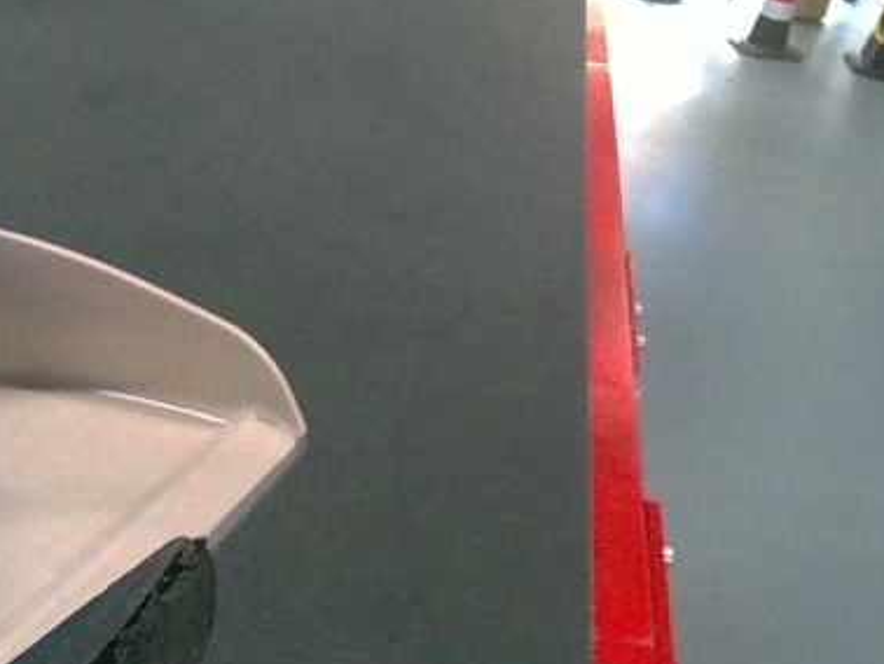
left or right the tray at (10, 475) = left
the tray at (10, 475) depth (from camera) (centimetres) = 29
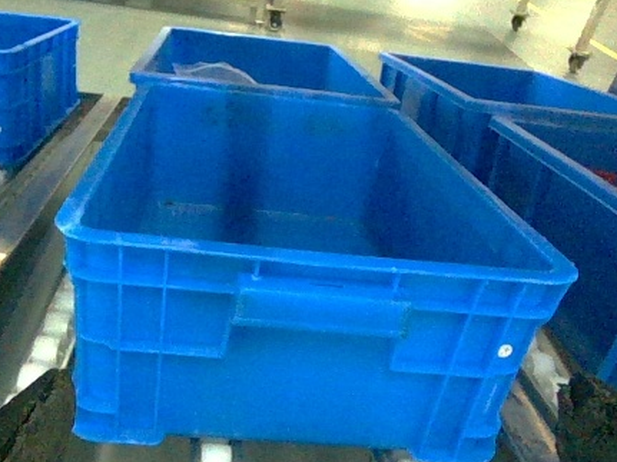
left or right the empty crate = right
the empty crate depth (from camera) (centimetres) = 33
